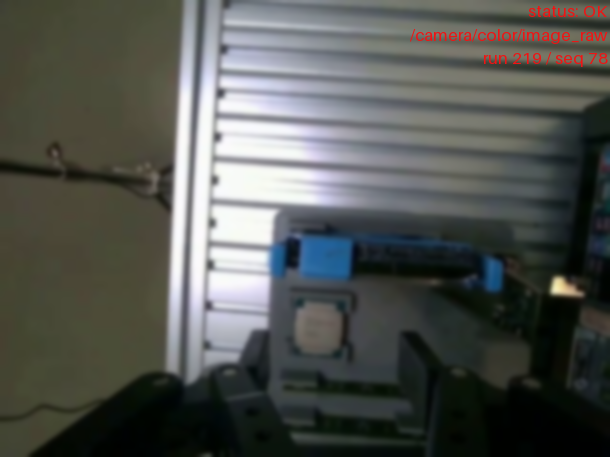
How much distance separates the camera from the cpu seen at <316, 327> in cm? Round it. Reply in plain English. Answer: Depth: 33 centimeters.
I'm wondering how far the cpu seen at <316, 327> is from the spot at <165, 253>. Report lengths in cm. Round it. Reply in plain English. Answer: Roughly 96 centimeters in a straight line.
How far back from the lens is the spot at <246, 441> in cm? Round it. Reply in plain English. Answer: 7 centimeters from the camera.
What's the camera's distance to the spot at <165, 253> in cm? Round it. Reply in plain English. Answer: Around 118 centimeters.
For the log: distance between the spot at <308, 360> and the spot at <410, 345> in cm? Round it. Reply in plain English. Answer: approx 23 centimeters
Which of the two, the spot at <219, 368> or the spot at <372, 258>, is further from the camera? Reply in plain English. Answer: the spot at <372, 258>
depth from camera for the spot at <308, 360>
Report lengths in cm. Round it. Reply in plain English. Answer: Roughly 34 centimeters.
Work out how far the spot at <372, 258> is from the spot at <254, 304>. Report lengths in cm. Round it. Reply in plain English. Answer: That's roughly 19 centimeters.
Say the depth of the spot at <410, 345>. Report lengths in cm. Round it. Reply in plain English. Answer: Roughly 13 centimeters.
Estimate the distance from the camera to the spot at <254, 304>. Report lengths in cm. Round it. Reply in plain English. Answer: Estimated at 35 centimeters.
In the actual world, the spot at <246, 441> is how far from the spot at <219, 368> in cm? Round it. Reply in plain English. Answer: About 3 centimeters.
